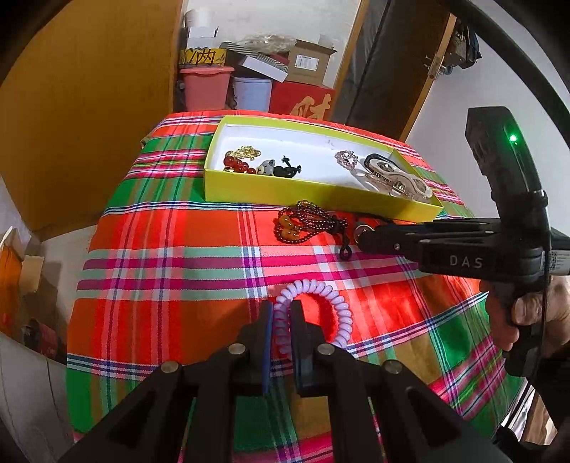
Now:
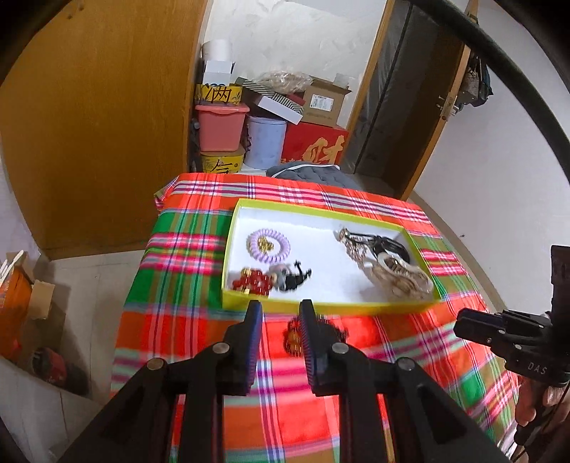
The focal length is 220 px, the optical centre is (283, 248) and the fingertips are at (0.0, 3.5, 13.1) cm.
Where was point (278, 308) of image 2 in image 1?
[267, 194]
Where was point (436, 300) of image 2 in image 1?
[436, 206]
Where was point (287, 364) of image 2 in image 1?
[280, 251]
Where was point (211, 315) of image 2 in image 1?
[192, 208]
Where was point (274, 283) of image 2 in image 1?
[261, 172]
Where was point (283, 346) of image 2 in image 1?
[274, 233]
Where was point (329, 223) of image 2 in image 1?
[317, 140]
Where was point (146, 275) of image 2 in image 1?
[128, 183]
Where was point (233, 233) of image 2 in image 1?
[218, 140]
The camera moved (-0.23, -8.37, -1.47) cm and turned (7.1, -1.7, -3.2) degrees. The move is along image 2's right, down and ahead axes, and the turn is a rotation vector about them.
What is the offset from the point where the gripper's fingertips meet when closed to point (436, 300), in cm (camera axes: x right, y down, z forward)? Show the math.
Match in image 1: (436, 206)
Lens distortion: too large to triangulate
Depth ≈ 23.3 cm
Right of the camera ≈ 20.3 cm
Down from the camera ≈ 6.9 cm
Offset = (right, down, depth) − fingertips = (20.3, 6.9, 23.3) − (0.0, 3.5, 13.1) = (20.3, 3.4, 10.2) cm
Between the fingers? no
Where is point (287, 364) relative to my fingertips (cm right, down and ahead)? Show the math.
Match in image 1: (280, 251)
Lens distortion: too large to triangulate
Depth ≈ 18.3 cm
Right of the camera ≈ 0.4 cm
Down from the camera ≈ 10.7 cm
Offset = (right, down, depth) − fingertips = (0.4, 10.7, 18.3) − (0.0, 3.5, 13.1) = (0.4, 7.2, 5.2) cm
Between the fingers? no
